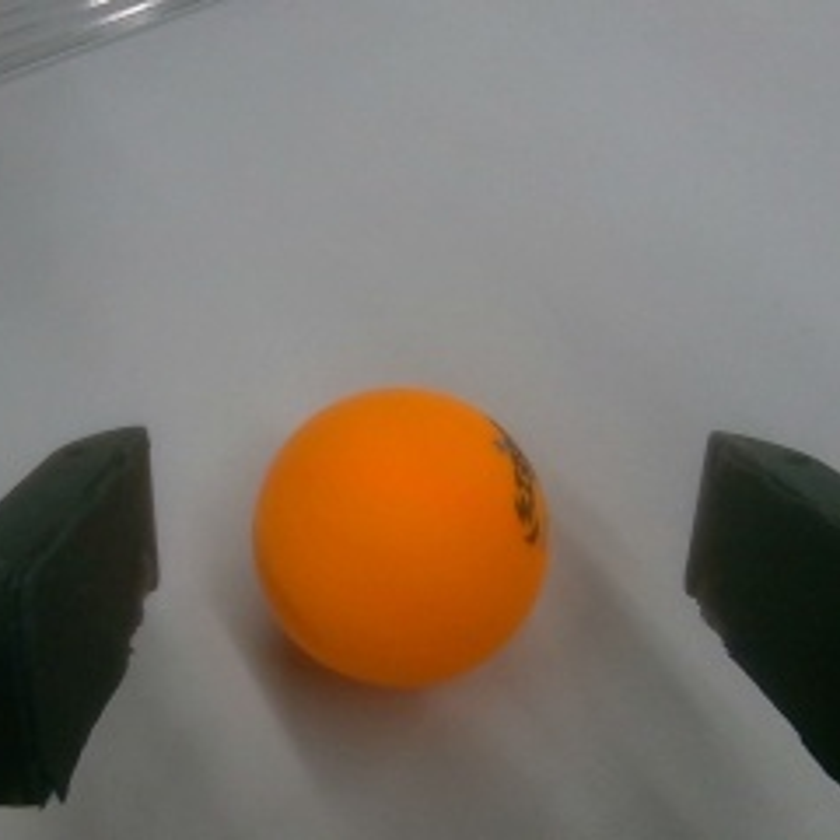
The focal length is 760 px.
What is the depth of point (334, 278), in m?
0.162
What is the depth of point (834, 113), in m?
0.187
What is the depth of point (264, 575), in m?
0.103
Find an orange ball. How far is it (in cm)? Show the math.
Pixel: (404, 533)
Edges: (400, 390), (400, 687)
Size in the image = 687 − 390 = 297 px
Actual size ≈ 3.9 cm
Depth = focal length × actual size / size in the image = 760 × 3.9 / 297 = 10.0 cm
